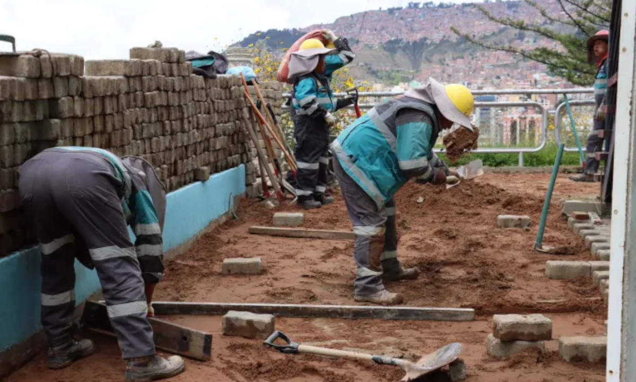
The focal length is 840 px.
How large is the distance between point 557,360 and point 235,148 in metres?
6.90

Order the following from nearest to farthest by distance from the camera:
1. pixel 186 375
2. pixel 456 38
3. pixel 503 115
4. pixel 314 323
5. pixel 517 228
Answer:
1. pixel 186 375
2. pixel 314 323
3. pixel 517 228
4. pixel 503 115
5. pixel 456 38

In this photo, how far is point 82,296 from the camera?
5766 mm

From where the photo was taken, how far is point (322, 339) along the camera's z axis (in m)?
5.50

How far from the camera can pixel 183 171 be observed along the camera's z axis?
344 inches

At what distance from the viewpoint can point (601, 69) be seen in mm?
11602

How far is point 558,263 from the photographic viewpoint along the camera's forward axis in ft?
23.2

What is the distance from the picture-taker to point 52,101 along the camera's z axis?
5469 millimetres

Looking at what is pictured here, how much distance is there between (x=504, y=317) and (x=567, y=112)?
871 centimetres

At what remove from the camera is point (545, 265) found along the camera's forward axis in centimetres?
756

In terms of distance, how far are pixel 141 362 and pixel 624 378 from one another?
2.75 meters

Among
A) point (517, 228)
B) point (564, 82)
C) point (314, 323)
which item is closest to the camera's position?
point (314, 323)

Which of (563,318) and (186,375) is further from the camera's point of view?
(563,318)

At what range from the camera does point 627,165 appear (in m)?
2.76

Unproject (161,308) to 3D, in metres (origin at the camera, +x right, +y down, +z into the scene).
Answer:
(-1.13, 0.85, 6.08)

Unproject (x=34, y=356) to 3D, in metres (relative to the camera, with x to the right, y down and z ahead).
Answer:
(-1.71, 1.00, 5.09)

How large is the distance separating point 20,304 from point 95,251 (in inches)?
26.0

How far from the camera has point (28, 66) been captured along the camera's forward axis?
502 cm

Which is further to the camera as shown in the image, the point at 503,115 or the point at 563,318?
the point at 503,115

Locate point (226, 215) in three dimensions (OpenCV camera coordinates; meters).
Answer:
(-1.12, 0.30, 10.27)

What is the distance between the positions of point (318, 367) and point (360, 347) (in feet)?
1.67

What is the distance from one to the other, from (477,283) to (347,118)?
28.4ft

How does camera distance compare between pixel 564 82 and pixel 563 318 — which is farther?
pixel 564 82
